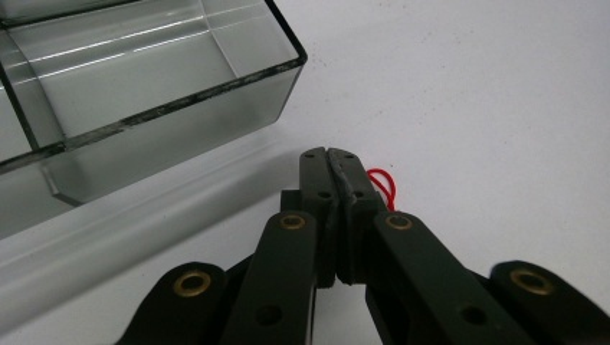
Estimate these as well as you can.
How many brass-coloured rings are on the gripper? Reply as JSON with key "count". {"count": 4}
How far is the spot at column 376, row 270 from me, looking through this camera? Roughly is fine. 7cm
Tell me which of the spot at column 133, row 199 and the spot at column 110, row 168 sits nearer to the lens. The spot at column 110, row 168
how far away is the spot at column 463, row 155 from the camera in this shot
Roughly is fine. 13cm
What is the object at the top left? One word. Box
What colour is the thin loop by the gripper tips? The thin loop is red.
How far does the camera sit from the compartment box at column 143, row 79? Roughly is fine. 11cm
